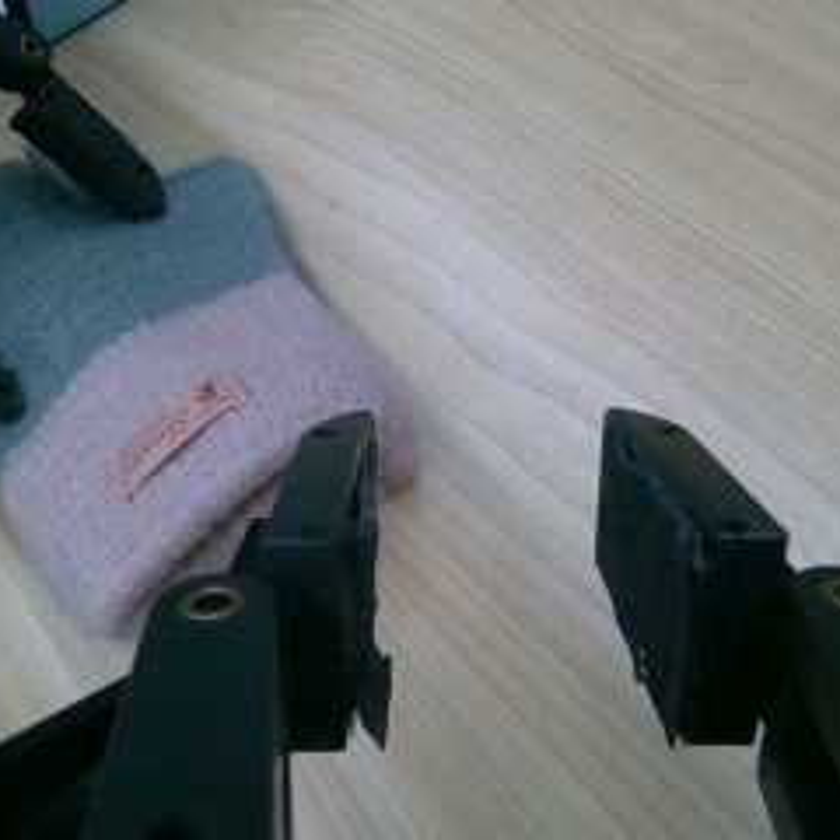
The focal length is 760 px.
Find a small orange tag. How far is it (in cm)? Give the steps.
Pixel: (218, 393)
Edge pixels: (116, 480), (236, 379)
Span in the image = √((236 - 116)² + (480 - 379)²) = 157 px
Actual span ≈ 3.6 cm
Depth = focal length · actual span / span in the image = 760 · 3.6 / 157 = 17.4 cm
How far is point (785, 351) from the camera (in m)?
0.19
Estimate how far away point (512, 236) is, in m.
0.22
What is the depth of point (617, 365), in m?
0.20
